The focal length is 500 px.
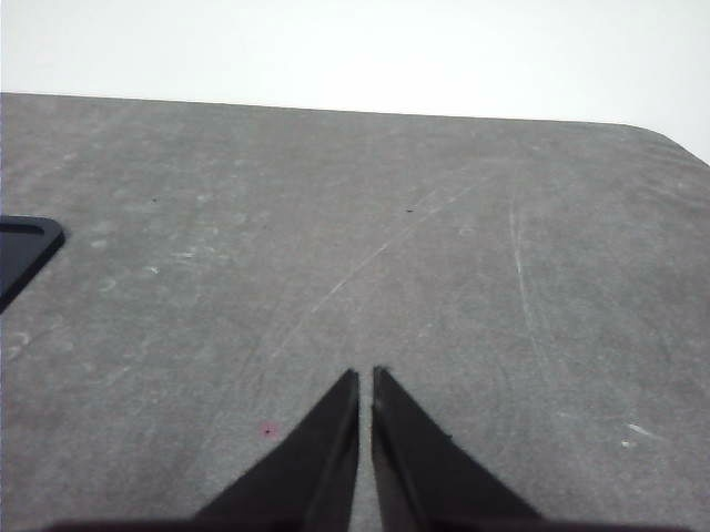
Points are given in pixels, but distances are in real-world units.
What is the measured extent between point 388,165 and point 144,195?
0.814ft

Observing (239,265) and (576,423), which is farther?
(239,265)

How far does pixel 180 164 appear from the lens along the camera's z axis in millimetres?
514

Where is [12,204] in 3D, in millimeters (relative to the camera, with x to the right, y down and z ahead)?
(-295, -51, 423)

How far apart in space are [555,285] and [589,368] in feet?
0.284

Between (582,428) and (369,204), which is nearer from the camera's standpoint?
(582,428)

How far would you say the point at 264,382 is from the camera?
0.278 meters

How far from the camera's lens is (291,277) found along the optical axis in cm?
36.2

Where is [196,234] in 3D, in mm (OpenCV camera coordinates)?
(-134, -24, 403)

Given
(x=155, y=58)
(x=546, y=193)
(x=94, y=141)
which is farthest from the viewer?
(x=155, y=58)

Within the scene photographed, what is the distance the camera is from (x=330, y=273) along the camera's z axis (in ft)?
1.216

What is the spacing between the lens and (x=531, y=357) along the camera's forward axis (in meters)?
0.310

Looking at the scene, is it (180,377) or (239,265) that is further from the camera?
(239,265)

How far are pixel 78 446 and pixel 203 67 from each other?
1.813 feet

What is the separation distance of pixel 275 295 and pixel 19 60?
1.861ft

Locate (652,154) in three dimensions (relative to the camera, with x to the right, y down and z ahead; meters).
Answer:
(0.363, -0.139, 0.636)

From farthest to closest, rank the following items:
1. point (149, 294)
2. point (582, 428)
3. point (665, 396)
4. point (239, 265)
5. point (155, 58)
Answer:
1. point (155, 58)
2. point (239, 265)
3. point (149, 294)
4. point (665, 396)
5. point (582, 428)

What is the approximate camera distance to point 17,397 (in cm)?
25.9

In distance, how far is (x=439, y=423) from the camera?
0.263 metres

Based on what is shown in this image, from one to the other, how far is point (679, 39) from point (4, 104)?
0.874 meters

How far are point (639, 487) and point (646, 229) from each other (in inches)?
11.41

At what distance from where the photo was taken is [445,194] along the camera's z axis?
19.59 inches

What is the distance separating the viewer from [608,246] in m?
0.431
